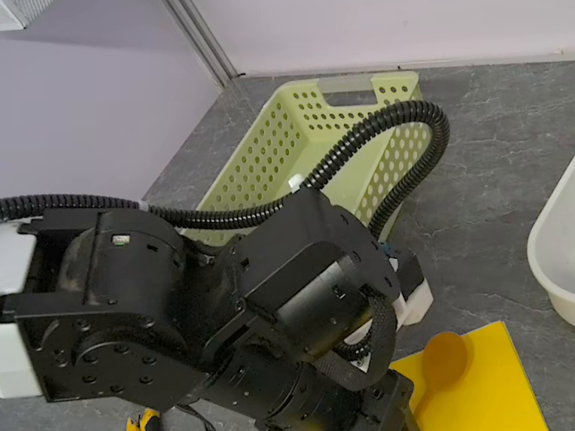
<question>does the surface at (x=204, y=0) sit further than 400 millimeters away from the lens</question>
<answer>Yep</answer>
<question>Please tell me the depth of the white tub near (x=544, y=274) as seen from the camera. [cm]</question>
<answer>I'd estimate 36.0 centimeters.</answer>
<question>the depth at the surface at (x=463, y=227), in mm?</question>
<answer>I'd estimate 500 millimeters.</answer>
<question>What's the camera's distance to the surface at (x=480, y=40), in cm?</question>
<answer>About 66.2 centimeters.</answer>
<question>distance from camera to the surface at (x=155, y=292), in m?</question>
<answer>The camera is 0.233 meters from the surface at (x=155, y=292).</answer>
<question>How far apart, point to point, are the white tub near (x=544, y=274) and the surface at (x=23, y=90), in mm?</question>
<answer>I get 729 millimeters.</answer>
